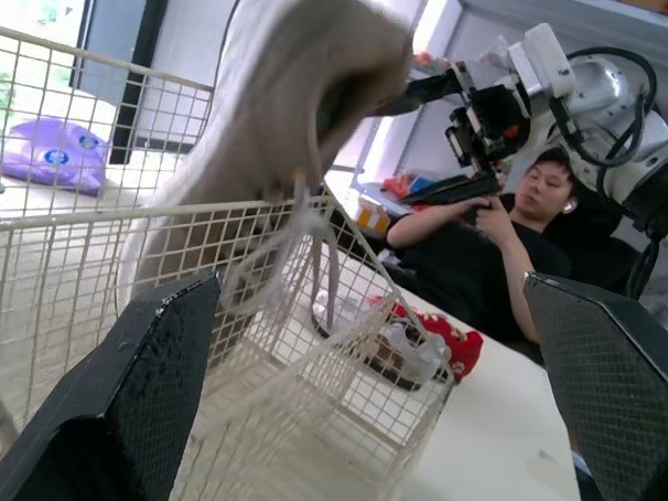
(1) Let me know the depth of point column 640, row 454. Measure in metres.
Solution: 0.064 m, roughly.
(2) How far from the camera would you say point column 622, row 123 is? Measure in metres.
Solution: The camera is 0.335 m from point column 622, row 123.
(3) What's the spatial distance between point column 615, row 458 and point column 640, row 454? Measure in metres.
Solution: Roughly 0.006 m.
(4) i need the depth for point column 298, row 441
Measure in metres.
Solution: Close to 0.335 m.
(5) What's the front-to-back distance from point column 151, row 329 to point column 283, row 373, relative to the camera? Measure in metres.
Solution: The gap is 0.133 m.
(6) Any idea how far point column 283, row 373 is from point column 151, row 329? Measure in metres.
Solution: roughly 0.141 m
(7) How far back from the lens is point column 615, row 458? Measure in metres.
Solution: Roughly 0.069 m from the viewpoint.
